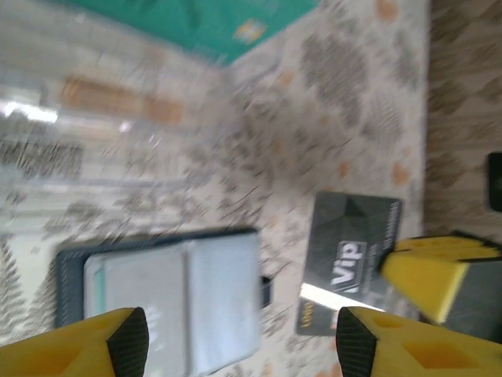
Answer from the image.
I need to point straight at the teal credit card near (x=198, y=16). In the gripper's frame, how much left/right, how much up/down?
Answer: Left by 1.5 cm, then up by 7.8 cm
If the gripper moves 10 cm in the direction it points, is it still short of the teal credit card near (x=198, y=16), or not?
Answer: No
